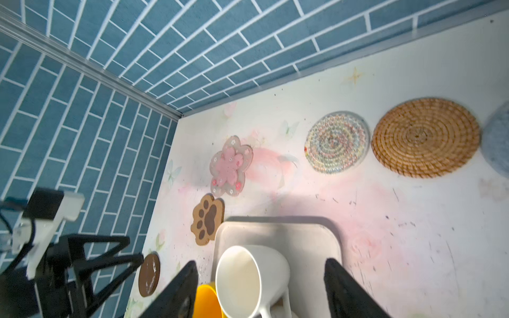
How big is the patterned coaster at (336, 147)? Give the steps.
True size ≈ 10.2 cm
Edges: (323, 116), (350, 167)
Size in pixels = sqrt((350 - 323)^2 + (167 - 116)^2) = 58 px
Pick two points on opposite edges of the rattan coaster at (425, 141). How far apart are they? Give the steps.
True size ≈ 10.7 cm
Edges: (425, 98), (425, 177)
Size in pixels = 177 - 98 = 79 px
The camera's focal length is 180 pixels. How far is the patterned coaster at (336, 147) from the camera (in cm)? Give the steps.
Distance = focal length * true size / size in pixels = 180 * 10.2 / 58 = 31.7 cm
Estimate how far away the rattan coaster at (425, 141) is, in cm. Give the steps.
Distance = focal length * true size / size in pixels = 180 * 10.7 / 79 = 24.4 cm
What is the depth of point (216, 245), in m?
0.413
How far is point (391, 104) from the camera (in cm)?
28.0
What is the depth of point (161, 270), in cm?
53.1
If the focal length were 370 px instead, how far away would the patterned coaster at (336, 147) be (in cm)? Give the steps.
Distance = focal length * true size / size in pixels = 370 * 10.2 / 58 = 65.1 cm
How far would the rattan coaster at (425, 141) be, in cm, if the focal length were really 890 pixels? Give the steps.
Distance = focal length * true size / size in pixels = 890 * 10.7 / 79 = 120.5 cm
